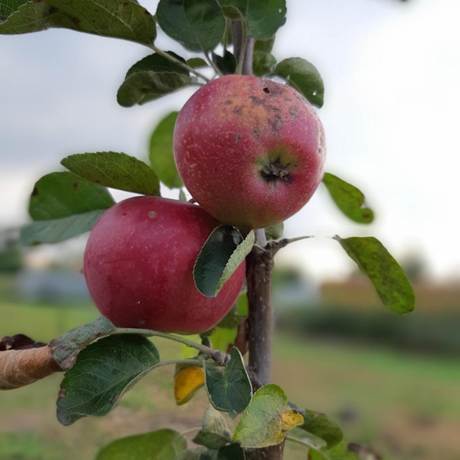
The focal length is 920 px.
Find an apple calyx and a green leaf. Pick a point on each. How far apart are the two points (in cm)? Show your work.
Apple calyx: pixel (276, 172), depth ≈ 41.0 cm
Green leaf: pixel (103, 375), depth ≈ 43.1 cm
Difference across the image ≈ 12.4 cm
Depth difference = 43.1 - 41.0 = 2.1 cm
Straight-line distance = √(difference across the image² + depth difference²) = √(12.4² + 2.1²) = 12.6 cm
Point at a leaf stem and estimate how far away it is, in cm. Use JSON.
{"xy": [176, 338], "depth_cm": 44.1}
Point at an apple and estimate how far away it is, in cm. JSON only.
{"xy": [154, 266], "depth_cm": 42.2}
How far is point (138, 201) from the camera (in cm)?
44.5
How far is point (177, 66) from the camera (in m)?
0.453
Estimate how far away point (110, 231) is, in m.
0.435
